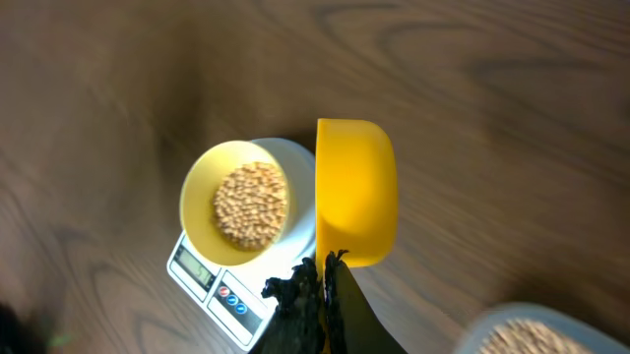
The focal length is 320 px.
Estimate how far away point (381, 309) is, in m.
0.32
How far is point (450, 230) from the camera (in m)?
0.31
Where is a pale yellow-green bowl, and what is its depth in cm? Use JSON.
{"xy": [232, 153], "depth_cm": 32.4}
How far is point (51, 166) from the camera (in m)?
0.53
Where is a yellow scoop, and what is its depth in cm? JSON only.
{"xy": [355, 168], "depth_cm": 11.2}
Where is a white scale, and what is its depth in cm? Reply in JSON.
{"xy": [223, 289], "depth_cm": 36.1}
